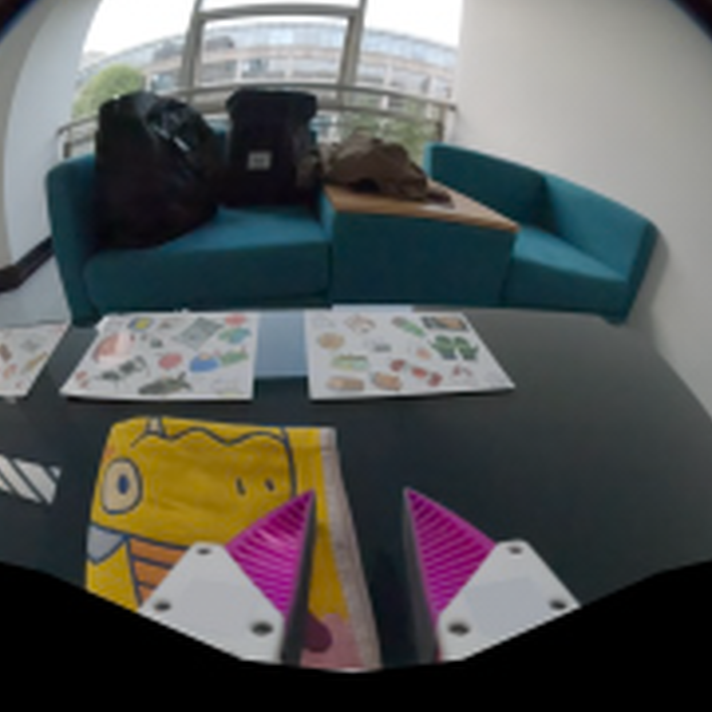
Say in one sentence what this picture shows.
My open gripper is above a dark table with a yellow cartoon-patterned cloth and some illustrated sheets, with teal seating and bags by a window behind it.
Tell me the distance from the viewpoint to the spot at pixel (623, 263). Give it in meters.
Approx. 0.910 metres
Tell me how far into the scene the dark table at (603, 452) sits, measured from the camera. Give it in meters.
Approx. 0.272 metres
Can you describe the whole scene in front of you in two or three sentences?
A yellow cloth with a cartoon face lies on a dark table near my open gripper, and white sheets covered in small colourful pictures are laid out behind it. Across the table is teal seating with a wood-topped section, holding a shiny black bag, a black backpack and a crumpled brown item. Behind the seating, a large window looks out on a building and greenery.
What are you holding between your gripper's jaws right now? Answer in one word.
Nothing
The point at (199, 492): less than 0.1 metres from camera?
No
